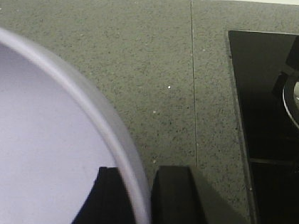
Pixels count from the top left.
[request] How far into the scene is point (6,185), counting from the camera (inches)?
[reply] Point (6,185) sits about 6.6 in away.
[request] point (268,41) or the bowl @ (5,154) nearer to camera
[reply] The bowl @ (5,154) is the nearer one.
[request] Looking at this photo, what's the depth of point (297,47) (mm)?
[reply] 495 mm, roughly.
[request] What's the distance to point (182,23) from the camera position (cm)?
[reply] Maybe 61.0 cm.
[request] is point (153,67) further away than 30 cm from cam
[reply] yes
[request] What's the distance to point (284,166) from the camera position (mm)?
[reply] It's 417 mm away.
